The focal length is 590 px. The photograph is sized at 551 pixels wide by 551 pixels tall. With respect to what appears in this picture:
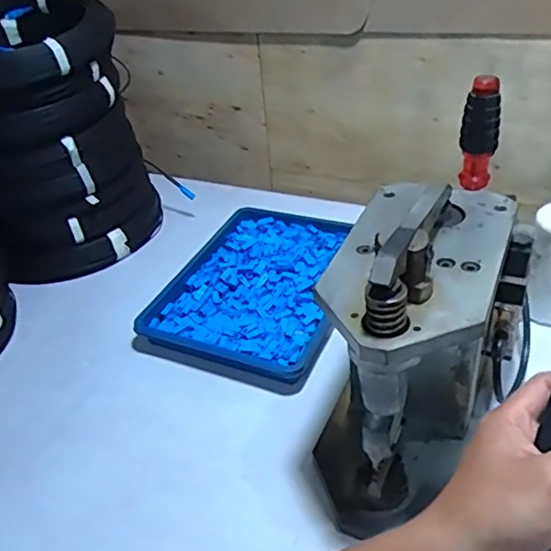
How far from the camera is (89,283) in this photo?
900 millimetres

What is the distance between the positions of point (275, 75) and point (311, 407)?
62.2 cm

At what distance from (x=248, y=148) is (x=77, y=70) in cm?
45.4

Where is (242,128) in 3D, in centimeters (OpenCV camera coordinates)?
(-6.4, -28.3, 114.7)

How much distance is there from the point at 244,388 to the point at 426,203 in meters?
0.32

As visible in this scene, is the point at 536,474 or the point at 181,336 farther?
the point at 181,336

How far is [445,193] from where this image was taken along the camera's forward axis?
1.731 feet

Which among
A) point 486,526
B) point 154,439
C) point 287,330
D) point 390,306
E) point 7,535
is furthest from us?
point 287,330

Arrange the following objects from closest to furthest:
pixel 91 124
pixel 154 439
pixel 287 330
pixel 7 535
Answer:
pixel 7 535 → pixel 154 439 → pixel 287 330 → pixel 91 124

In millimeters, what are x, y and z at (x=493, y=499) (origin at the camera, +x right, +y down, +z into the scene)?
(115, 118, 311)

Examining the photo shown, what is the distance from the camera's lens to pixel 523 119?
92.6 centimetres

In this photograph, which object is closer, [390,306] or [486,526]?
[486,526]

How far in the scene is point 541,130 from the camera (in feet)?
3.01

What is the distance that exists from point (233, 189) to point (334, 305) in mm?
643

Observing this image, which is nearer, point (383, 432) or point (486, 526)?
point (486, 526)

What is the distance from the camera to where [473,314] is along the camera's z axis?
1.455 ft

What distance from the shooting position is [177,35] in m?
1.09

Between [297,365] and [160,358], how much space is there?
0.18 meters

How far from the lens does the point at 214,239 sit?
88.6 cm

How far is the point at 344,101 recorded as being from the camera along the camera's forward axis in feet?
3.34

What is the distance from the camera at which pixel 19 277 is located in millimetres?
870

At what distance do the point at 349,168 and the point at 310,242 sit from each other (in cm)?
25.9

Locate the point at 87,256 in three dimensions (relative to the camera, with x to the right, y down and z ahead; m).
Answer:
(-0.289, -0.030, 0.899)
